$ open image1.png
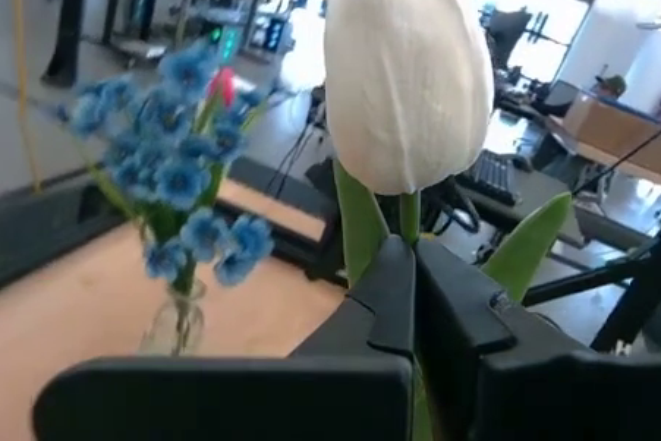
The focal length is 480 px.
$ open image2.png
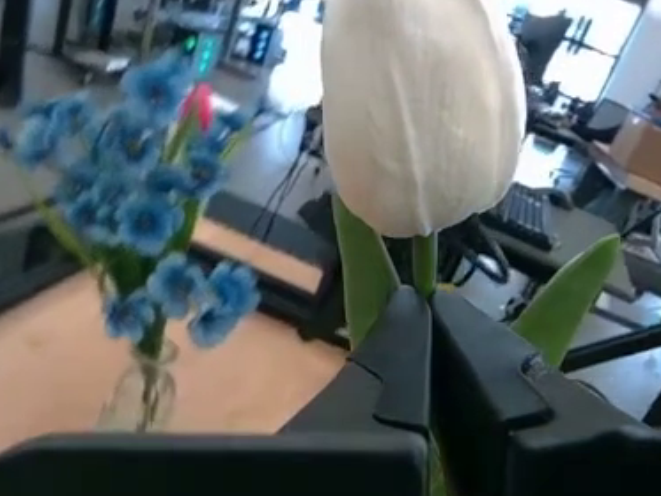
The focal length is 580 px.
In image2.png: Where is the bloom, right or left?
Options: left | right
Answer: left
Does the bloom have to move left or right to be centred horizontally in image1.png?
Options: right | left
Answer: right
